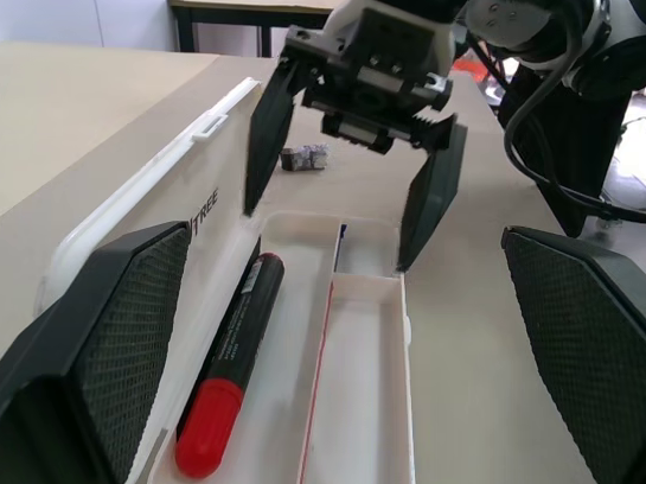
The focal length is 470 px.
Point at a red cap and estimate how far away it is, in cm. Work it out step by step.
Position in the image: (204, 439)
Edge pixels: (188, 421), (229, 436)
Apparent span = √((229 − 188)² + (436 − 421)²) = 44 px
True span ≈ 1.7 cm
Distance = focal length × true span / apparent span = 470 × 1.7 / 44 = 18.2 cm
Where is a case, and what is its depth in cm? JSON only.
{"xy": [323, 425], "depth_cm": 18.5}
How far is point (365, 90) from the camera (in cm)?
21.7
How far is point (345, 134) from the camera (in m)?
0.24
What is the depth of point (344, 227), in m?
0.31
